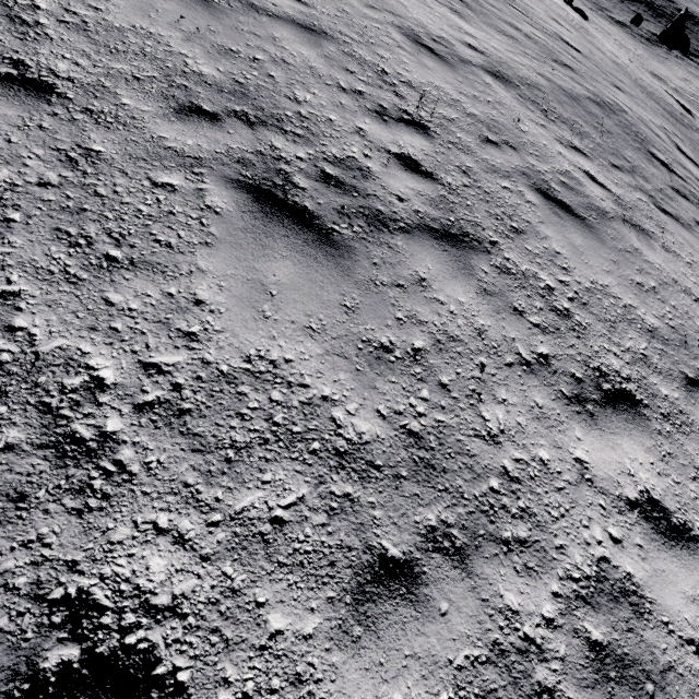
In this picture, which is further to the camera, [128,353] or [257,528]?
[128,353]

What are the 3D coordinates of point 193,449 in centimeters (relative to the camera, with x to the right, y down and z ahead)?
(-85, 54, 191)

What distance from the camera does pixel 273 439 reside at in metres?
2.06

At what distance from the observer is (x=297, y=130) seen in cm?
372

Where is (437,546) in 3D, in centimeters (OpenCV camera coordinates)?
(51, 115, 204)

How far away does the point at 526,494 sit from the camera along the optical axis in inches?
94.1

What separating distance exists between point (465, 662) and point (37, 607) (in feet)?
6.50

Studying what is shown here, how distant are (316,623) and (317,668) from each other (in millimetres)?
167

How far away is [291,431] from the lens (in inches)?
83.4

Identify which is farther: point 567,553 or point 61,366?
point 567,553

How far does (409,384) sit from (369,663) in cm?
156

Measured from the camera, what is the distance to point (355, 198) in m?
3.45

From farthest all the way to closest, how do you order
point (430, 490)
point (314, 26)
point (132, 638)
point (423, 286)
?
point (314, 26), point (423, 286), point (430, 490), point (132, 638)

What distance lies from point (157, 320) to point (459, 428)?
2148 mm

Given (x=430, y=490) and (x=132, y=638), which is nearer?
(x=132, y=638)

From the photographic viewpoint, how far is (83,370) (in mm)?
1927

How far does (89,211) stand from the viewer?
7.99 ft

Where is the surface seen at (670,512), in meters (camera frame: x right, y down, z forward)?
(2.51, 1.28, 2.74)

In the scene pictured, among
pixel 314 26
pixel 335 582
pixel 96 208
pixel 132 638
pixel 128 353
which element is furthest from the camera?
pixel 314 26

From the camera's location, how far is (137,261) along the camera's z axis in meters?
2.36

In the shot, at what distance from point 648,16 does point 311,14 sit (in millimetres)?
92815

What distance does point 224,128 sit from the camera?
335 centimetres

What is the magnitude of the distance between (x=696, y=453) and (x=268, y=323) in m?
4.04
